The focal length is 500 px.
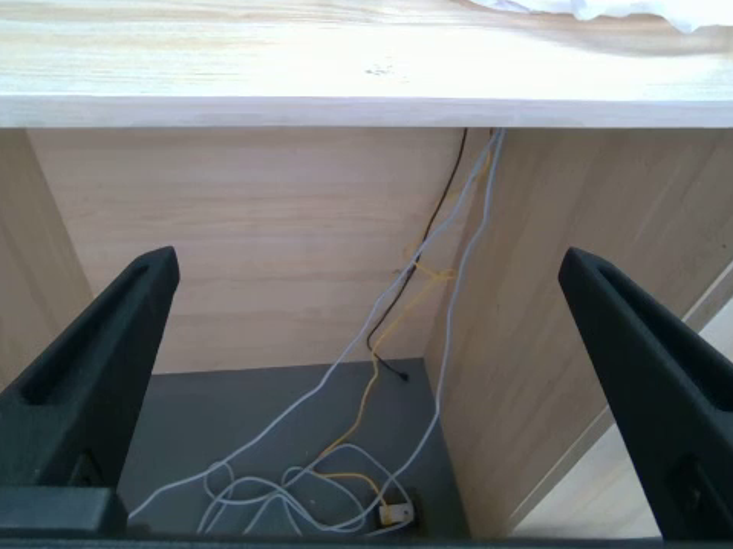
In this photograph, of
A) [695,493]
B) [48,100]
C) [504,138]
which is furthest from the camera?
[504,138]

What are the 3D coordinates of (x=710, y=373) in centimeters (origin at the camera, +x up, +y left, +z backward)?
(-1.9, -6.4, -9.7)

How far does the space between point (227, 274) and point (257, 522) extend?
0.505m

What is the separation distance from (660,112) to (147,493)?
1.080 metres

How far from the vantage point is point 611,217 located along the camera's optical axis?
1.984ft

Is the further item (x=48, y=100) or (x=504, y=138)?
(x=504, y=138)

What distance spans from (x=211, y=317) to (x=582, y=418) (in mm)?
746

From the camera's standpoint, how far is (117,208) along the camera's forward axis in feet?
2.779

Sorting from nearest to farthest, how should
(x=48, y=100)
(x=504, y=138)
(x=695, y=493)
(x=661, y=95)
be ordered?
(x=695, y=493), (x=48, y=100), (x=661, y=95), (x=504, y=138)

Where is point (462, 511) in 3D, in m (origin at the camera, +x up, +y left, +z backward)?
(-0.500, -0.200, -1.056)

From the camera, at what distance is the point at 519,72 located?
0.994ft

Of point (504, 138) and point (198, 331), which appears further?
point (198, 331)

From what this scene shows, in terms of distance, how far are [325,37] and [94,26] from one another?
0.472 ft

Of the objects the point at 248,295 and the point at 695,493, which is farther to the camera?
the point at 248,295

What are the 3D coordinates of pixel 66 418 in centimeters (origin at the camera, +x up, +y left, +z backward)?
(-2.3, 4.8, -7.6)

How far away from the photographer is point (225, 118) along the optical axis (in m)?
0.269

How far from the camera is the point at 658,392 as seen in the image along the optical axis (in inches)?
3.82

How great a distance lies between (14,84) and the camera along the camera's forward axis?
0.251 meters

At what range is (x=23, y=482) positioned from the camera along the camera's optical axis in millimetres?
65

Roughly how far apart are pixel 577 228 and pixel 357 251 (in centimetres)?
44.8

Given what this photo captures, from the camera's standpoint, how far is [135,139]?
774mm

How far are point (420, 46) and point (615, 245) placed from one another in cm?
39.6

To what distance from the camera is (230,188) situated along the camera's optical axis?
858mm
